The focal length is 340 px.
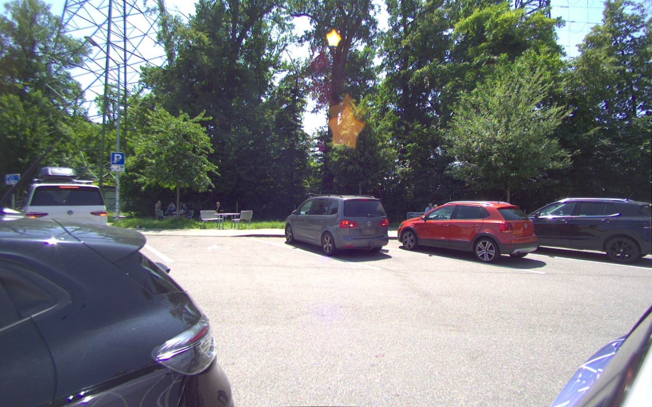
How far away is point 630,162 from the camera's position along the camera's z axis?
65.0ft

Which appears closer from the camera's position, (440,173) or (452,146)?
(452,146)

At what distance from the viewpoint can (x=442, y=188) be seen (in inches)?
937

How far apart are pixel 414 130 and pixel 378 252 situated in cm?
1766

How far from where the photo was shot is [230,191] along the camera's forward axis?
93.2 feet

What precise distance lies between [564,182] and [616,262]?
48.4 feet

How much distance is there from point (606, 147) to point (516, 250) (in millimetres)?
17255

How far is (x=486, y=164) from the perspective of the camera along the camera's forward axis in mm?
17212

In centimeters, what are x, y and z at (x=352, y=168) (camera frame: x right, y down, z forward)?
(167, -159, 1786)

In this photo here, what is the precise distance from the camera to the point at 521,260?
8324 mm

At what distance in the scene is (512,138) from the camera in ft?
53.3

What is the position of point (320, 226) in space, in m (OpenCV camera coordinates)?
(-0.02, 0.73, 9.58)

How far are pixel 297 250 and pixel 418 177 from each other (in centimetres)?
1707

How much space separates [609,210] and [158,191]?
1210 inches

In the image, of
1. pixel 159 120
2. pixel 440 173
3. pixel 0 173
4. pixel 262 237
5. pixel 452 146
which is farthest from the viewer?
pixel 0 173

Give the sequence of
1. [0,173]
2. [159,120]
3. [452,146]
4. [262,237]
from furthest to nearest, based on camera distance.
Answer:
[0,173], [452,146], [159,120], [262,237]

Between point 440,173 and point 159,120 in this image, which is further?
point 440,173

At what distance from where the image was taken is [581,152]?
765 inches

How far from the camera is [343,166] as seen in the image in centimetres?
1787

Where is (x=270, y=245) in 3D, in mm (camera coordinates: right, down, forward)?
(-1671, 1415, 10938)

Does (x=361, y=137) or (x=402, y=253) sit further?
(x=361, y=137)

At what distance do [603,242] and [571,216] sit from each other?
945 millimetres

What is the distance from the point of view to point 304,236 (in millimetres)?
10599
